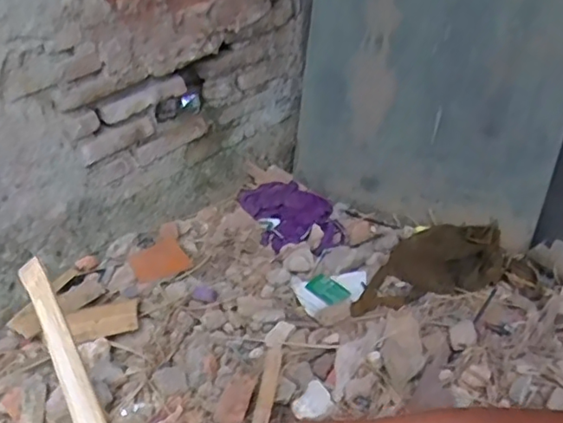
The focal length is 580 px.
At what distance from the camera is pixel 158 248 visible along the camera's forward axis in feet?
4.814

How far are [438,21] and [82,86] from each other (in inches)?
33.16

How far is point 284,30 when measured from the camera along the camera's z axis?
163.1 centimetres

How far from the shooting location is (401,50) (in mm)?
1395

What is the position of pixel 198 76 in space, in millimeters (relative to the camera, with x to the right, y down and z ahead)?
(-222, -362, 1570)

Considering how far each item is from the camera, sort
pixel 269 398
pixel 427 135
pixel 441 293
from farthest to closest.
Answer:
1. pixel 427 135
2. pixel 441 293
3. pixel 269 398

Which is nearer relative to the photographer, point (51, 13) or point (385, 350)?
point (385, 350)

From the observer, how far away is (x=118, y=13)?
133.2 centimetres

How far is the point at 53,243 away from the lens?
1.386m

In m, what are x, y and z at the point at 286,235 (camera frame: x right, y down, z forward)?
(0.012, 0.059, 1.452)

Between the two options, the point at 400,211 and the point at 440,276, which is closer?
the point at 440,276

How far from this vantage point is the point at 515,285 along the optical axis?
45.71 inches

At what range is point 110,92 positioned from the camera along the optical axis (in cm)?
137.0

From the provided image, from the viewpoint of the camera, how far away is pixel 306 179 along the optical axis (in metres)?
1.643

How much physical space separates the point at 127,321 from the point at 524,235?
0.843 metres

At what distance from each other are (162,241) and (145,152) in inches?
9.04

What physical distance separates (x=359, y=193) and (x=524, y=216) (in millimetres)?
431

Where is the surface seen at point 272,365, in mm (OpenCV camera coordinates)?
(-17, 288, 1095)

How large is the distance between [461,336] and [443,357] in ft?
0.161

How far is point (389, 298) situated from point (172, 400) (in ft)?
1.571

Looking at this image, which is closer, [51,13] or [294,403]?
[294,403]

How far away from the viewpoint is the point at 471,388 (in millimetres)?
995

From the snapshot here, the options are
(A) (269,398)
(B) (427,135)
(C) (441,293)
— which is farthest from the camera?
(B) (427,135)
